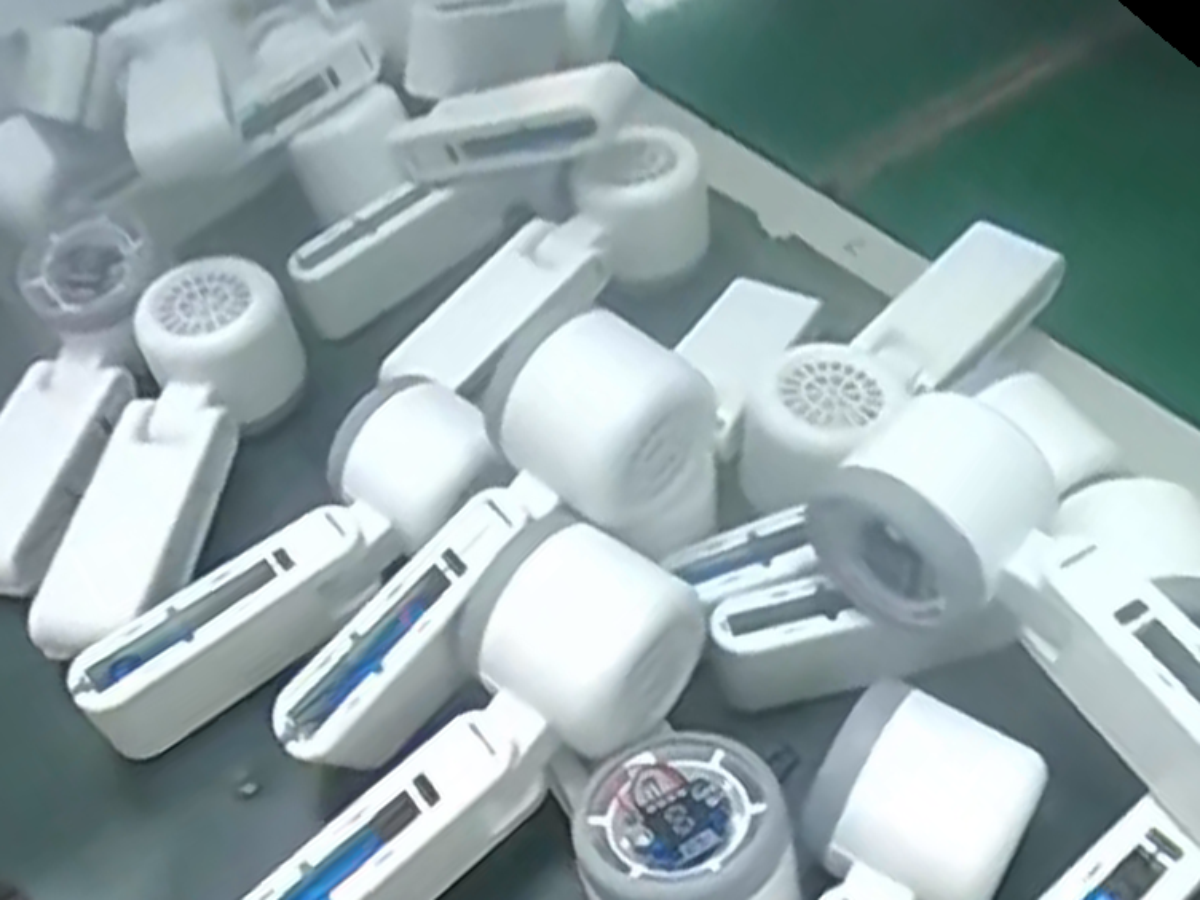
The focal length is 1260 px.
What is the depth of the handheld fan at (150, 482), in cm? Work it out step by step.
Edge pixels: (214, 258), (71, 658)
Actual size ~ 15.4 cm
Size in pixels = sqrt((214 - 71)**2 + (658 - 258)**2) = 425 px
Depth = focal length * actual size / size in pixels = 1260 * 15.4 / 425 = 45.7 cm
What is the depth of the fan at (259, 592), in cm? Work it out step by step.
Edge pixels: (105, 735), (473, 405)
Actual size ~ 17.0 cm
Size in pixels = sqrt((473 - 105)**2 + (735 - 405)**2) = 494 px
Depth = focal length * actual size / size in pixels = 1260 * 17.0 / 494 = 43.4 cm
